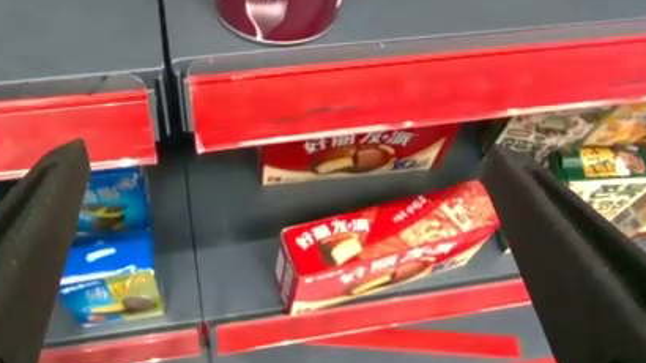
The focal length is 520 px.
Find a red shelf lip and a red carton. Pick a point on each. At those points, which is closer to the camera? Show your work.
Red shelf lip: pixel (260, 106), depth: about 25.2 cm
Red carton: pixel (355, 253), depth: about 50.5 cm
Compare the depths: 25.2 < 50.5
Closer: red shelf lip
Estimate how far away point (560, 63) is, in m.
0.268
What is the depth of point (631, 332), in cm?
7.6
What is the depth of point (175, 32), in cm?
25.5
